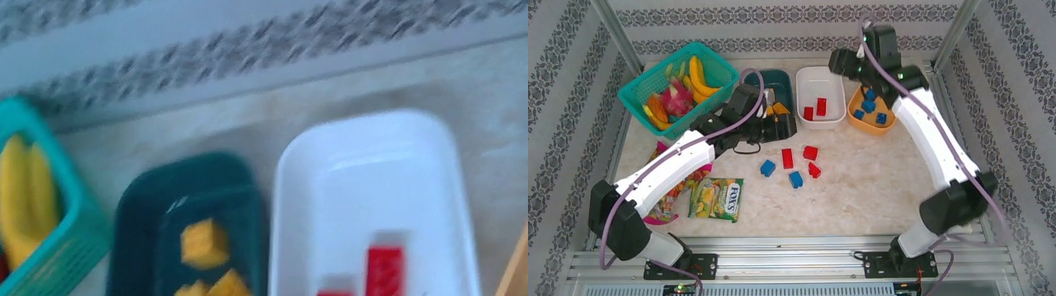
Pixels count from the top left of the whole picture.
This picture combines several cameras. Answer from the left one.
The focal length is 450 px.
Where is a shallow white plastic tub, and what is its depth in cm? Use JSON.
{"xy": [360, 179], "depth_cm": 45.9}
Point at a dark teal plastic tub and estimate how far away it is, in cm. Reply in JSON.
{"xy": [131, 236], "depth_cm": 48.2}
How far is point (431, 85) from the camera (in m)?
0.48
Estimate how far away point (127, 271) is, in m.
0.46
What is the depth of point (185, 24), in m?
0.48
